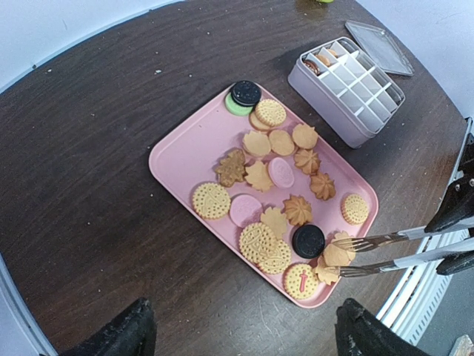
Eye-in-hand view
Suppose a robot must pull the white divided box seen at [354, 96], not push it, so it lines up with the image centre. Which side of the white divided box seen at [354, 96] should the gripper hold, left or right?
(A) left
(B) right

A

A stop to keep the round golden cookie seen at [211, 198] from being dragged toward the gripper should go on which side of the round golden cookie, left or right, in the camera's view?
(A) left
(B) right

B

